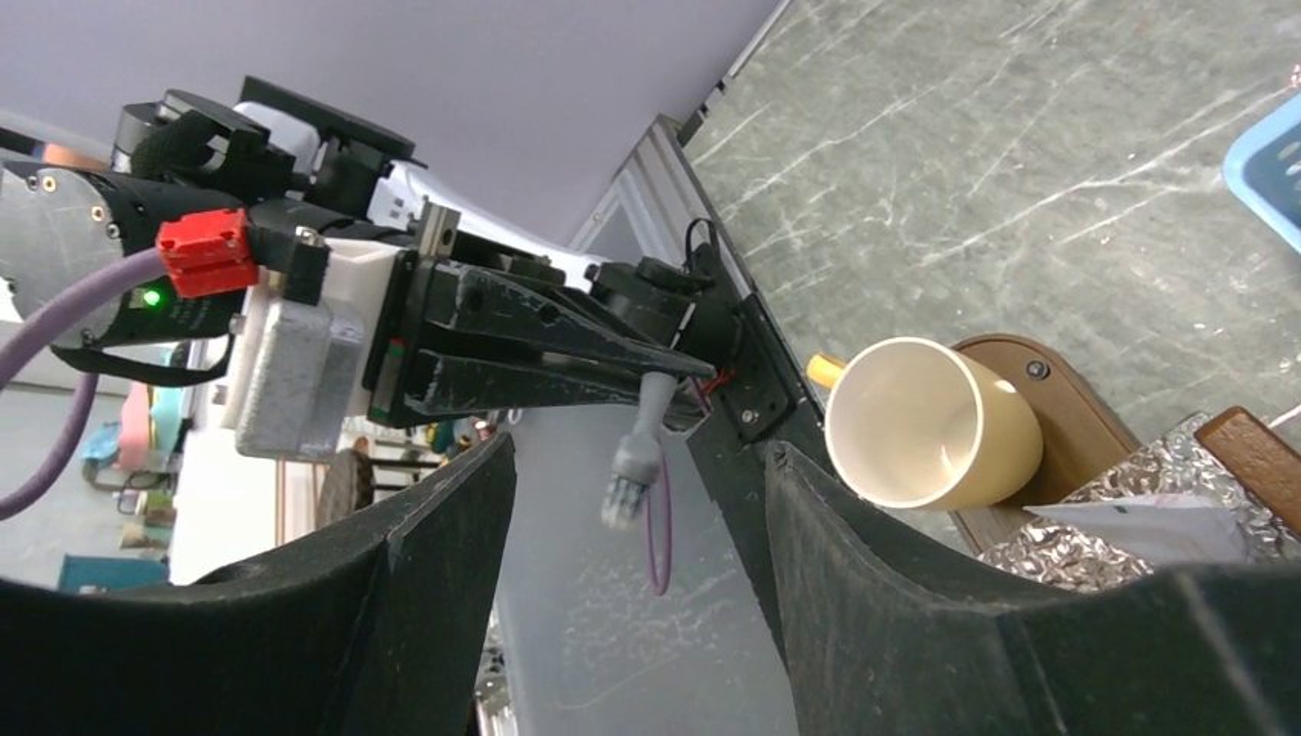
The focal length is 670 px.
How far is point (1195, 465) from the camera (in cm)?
25.8
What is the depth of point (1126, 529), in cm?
20.1
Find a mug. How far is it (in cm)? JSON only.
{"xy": [933, 425], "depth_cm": 37.9}
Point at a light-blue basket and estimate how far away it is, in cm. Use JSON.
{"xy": [1261, 161], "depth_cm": 26.9}
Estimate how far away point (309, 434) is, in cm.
17.5
